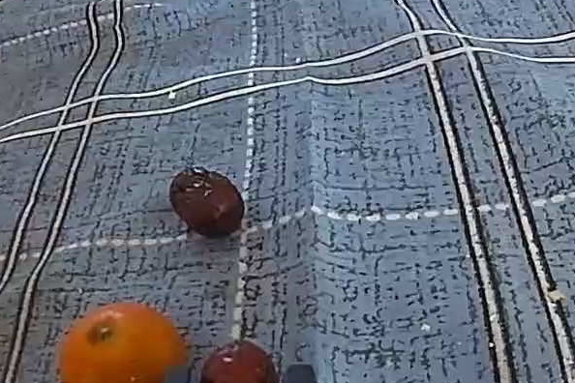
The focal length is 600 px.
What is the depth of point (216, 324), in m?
0.158
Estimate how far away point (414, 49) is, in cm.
21.1
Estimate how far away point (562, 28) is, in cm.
19.7
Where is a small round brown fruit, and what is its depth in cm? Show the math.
Location: (205, 199)
Edges: (169, 194), (243, 212)
Apparent size = √((243 - 169)² + (212 - 194)²) = 76 px
True size ≈ 2.3 cm
Distance from the camera = focal length × true size / apparent size = 600 × 2.3 / 76 = 18.2 cm
